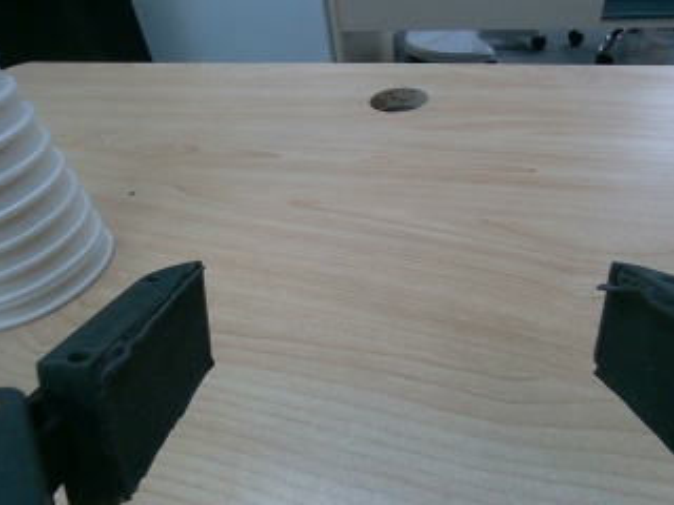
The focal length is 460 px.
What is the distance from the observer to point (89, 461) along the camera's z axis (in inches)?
2.50

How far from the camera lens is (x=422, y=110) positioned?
362 mm

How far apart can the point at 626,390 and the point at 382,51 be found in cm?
202.6

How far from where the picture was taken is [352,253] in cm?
24.4

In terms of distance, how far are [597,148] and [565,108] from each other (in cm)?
6.1

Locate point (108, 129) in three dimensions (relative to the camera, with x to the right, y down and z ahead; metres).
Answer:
(-0.205, -0.111, 0.421)

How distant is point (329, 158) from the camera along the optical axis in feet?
1.064

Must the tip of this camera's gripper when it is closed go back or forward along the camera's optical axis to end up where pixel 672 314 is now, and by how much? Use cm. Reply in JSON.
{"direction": "back", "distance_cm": 4.0}

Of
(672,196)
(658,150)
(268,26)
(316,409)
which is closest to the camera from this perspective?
(316,409)

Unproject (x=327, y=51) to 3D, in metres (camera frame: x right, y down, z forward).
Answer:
(-0.029, -0.676, 1.537)

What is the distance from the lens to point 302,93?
1.387 feet

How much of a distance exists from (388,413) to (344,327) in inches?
1.85

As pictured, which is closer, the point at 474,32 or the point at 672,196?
the point at 672,196

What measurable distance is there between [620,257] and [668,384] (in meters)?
0.163

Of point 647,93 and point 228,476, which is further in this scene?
point 647,93

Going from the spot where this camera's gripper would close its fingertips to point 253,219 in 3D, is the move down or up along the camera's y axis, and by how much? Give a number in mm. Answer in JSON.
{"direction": "up", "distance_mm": 26}

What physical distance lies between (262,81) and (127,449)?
1.462 ft

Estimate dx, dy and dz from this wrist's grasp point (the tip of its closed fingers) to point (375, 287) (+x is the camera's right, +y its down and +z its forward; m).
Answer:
(0.004, 0.010, 0.111)

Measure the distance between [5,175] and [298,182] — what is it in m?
0.156

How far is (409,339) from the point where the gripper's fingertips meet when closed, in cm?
9.2

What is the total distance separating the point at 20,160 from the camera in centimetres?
20.9

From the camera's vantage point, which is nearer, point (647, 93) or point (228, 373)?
point (228, 373)

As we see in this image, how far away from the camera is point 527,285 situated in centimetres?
20.9

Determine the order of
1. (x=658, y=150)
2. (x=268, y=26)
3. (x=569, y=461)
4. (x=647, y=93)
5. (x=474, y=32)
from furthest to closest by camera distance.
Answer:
(x=474, y=32)
(x=268, y=26)
(x=647, y=93)
(x=658, y=150)
(x=569, y=461)

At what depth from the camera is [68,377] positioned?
6.1cm

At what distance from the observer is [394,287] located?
0.221 m

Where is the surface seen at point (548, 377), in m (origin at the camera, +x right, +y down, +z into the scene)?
(0.082, 0.049, 0.173)
